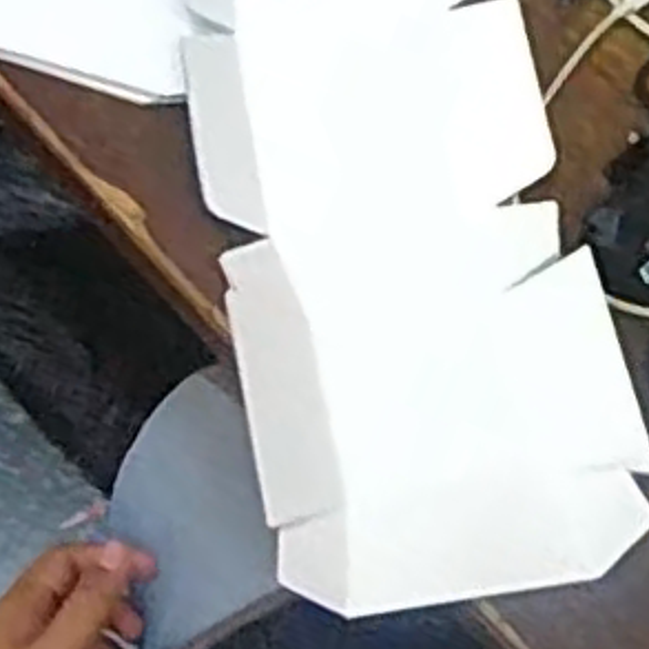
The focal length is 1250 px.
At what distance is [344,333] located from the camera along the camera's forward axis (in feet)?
1.906

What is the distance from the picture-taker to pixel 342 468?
556mm

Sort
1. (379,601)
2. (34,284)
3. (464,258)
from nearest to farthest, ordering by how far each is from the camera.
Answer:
(379,601) < (464,258) < (34,284)

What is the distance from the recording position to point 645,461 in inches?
21.49

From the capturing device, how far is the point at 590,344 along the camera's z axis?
0.570 meters

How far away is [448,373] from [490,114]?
0.451 feet

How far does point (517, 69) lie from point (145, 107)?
186 millimetres

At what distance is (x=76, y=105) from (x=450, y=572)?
0.294 meters

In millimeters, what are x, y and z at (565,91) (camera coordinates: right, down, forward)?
(121, -118, 640)

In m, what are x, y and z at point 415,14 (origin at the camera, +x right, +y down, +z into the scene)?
(0.046, -0.157, 0.633)

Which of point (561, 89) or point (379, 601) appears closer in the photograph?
point (379, 601)

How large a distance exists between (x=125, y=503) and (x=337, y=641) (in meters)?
0.180

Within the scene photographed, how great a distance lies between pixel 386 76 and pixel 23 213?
766mm

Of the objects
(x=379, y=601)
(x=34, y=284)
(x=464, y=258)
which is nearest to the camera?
(x=379, y=601)

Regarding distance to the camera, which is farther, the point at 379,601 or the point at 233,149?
the point at 233,149

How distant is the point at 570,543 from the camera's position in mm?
544

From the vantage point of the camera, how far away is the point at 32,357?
1344 millimetres

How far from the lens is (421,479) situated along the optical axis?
558mm

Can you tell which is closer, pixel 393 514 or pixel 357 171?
pixel 393 514

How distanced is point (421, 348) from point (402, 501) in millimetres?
72

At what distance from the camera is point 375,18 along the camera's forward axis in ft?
2.072

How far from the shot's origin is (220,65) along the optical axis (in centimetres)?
61.3

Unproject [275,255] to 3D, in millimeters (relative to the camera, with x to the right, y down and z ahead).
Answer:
(-23, -33, 590)
